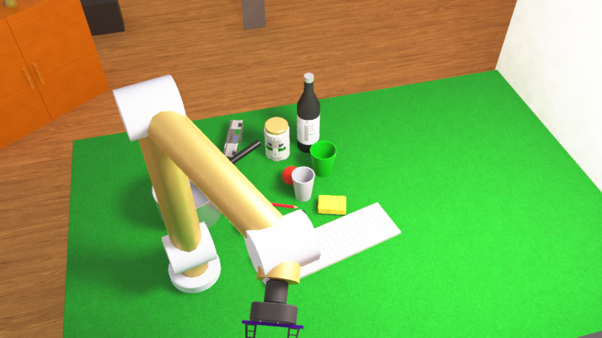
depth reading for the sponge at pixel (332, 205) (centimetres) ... 164
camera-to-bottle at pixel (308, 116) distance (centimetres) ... 172
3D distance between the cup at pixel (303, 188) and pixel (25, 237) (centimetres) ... 167
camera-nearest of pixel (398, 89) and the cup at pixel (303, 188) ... cup at pixel (303, 188)
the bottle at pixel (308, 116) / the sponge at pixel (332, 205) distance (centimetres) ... 30
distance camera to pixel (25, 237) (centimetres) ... 259
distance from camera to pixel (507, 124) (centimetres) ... 194
